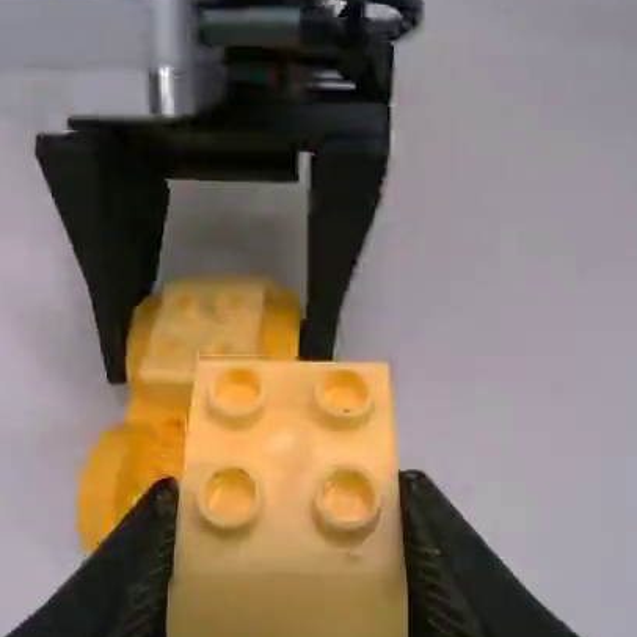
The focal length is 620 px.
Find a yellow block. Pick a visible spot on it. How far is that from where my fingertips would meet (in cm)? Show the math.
Where the fingertips would meet: at (291, 509), depth ≈ 9.5 cm
Yellow block: at (291, 589), depth ≈ 8.0 cm
Ahead = object depth - fingertip depth = 8.0 - 9.5 = -1.5 cm
Right of the fingertips ≈ 0.0 cm
Down from the fingertips ≈ 0.5 cm
Total distance = √(ahead² + right² + down²) = √((-1.5)² + 0.0² + 0.5²) = 1.6 cm
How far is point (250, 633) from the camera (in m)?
0.080
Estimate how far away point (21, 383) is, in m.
0.217
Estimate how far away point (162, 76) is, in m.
0.112
